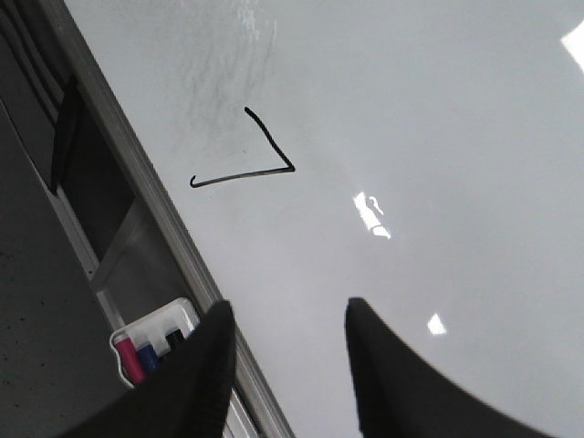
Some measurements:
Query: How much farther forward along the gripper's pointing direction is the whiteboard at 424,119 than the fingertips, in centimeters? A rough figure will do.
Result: 19
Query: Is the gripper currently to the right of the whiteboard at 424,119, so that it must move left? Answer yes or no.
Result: no
